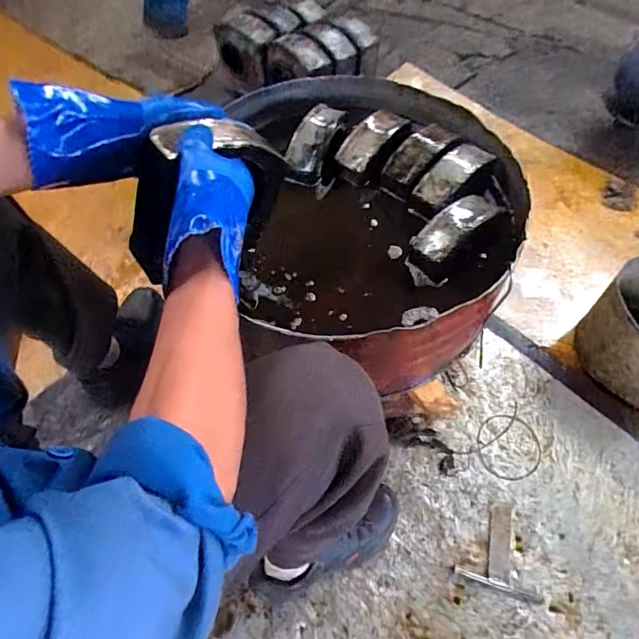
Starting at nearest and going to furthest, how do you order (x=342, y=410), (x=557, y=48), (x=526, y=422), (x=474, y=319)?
1. (x=342, y=410)
2. (x=474, y=319)
3. (x=526, y=422)
4. (x=557, y=48)

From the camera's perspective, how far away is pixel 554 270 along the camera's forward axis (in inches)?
42.87

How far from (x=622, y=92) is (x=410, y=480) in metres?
1.17

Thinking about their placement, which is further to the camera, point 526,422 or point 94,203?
point 94,203

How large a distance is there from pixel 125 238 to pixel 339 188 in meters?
0.65

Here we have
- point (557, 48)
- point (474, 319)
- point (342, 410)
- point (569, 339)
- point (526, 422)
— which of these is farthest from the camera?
point (557, 48)

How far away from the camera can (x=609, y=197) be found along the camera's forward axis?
3.926 feet

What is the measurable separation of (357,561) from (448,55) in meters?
1.39

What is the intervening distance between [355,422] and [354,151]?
51.7 centimetres

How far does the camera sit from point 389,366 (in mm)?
621

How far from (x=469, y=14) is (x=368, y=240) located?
123.2cm

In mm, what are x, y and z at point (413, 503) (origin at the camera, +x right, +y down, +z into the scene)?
(166, 325, 813)

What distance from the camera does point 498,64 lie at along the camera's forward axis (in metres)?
1.38

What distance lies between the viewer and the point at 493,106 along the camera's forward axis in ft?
4.43

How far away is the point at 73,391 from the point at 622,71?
1532 mm

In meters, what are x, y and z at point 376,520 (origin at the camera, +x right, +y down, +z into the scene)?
(0.094, 0.329, 0.757)

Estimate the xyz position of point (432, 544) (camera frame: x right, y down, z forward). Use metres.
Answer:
(0.193, 0.385, 0.789)

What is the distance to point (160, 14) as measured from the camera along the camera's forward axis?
1550mm

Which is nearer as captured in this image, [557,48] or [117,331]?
[117,331]

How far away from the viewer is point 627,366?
2.739ft

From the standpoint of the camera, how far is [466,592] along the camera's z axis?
2.486ft

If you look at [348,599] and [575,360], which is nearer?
[348,599]

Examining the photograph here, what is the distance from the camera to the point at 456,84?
140.1cm
